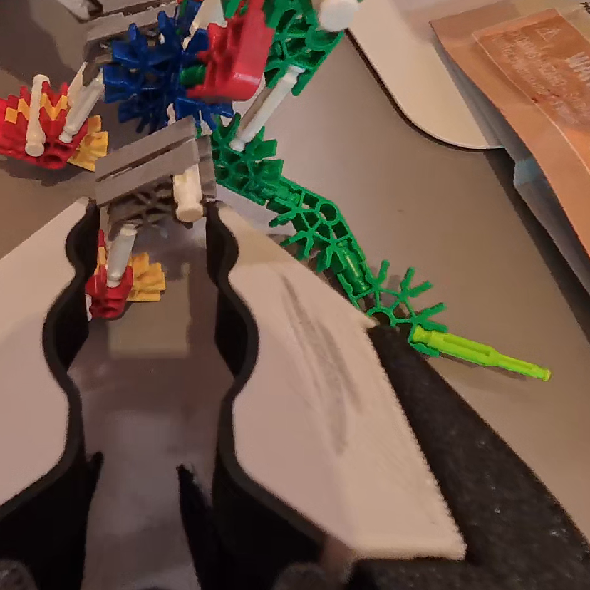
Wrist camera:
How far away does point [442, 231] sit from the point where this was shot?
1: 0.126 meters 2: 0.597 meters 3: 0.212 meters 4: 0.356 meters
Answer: 3
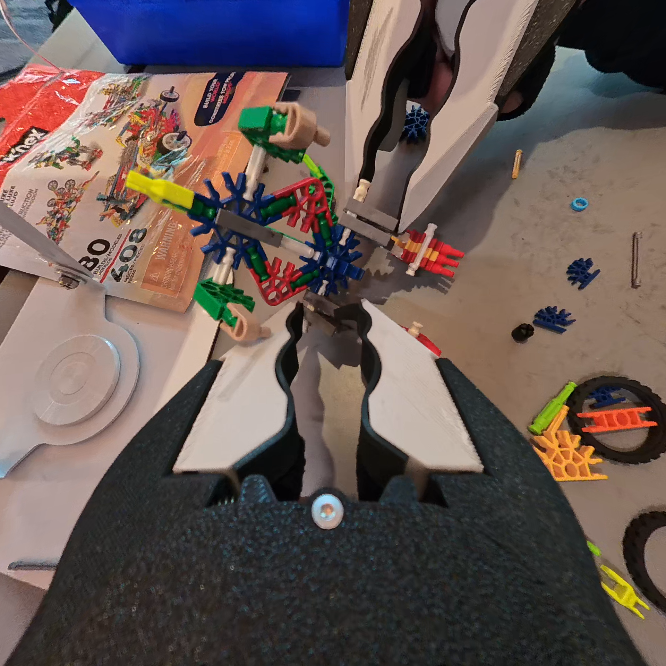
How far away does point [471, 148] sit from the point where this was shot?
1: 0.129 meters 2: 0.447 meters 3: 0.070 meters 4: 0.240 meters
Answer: 1
